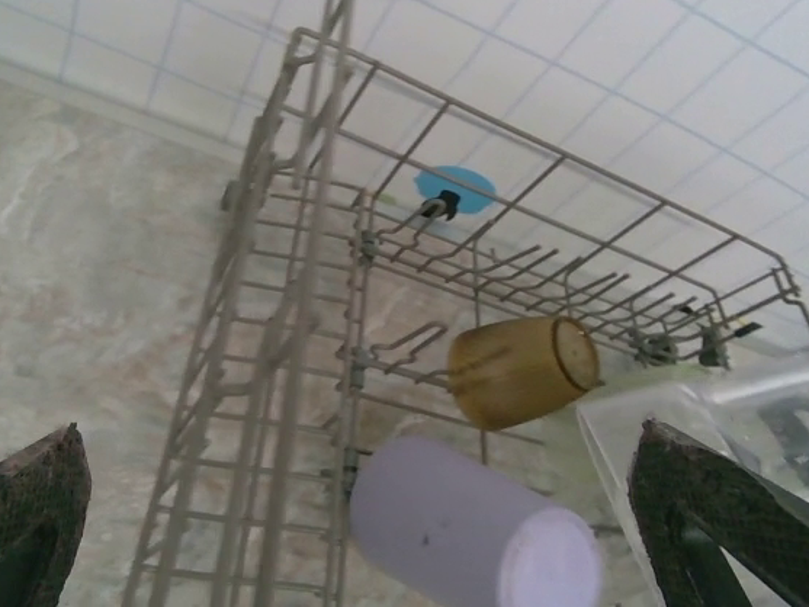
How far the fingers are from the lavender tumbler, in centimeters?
20.9
